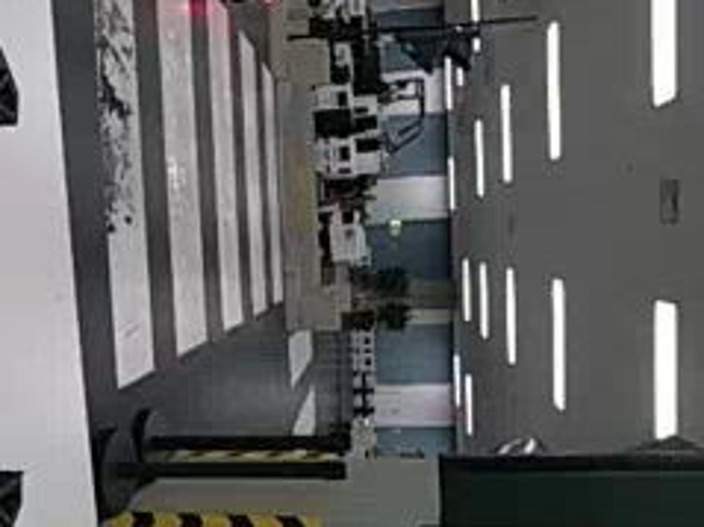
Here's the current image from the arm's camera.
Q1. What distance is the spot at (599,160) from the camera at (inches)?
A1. 205.8 inches

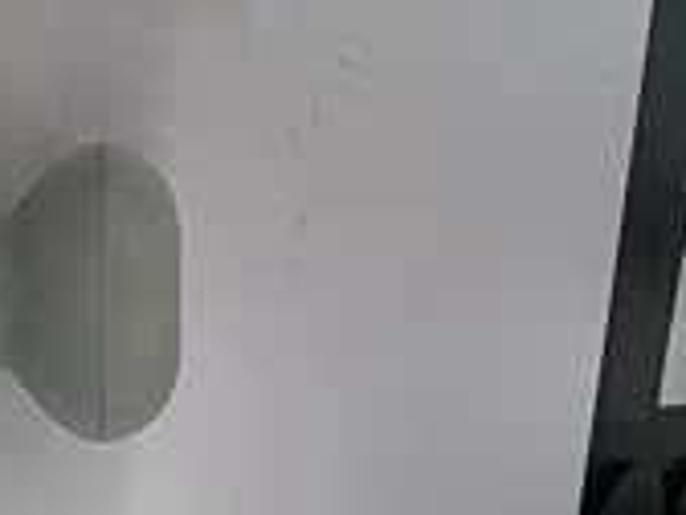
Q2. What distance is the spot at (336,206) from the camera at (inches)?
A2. 12.7 inches

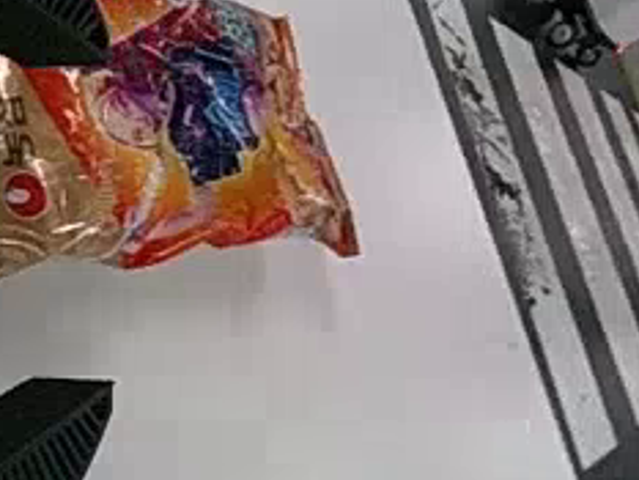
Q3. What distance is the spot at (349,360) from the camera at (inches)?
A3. 14.5 inches

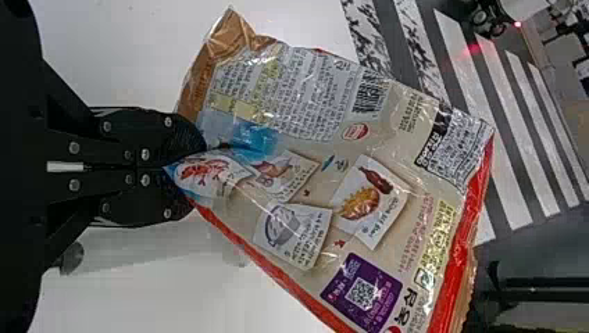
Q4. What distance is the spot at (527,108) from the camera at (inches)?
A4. 154.8 inches

